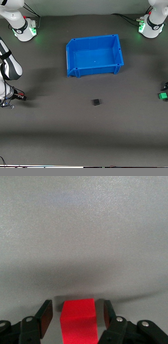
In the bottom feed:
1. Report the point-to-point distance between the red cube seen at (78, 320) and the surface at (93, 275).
Roughly 51 mm.
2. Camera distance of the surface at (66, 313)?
About 133 mm.
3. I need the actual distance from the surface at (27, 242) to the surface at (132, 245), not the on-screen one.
About 116 mm, straight-line.
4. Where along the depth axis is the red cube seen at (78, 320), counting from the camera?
Maybe 127 mm.
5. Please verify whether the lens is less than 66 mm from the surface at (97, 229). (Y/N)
N
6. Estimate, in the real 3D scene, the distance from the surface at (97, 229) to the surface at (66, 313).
92 mm
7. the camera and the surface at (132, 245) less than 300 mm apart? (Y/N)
Y
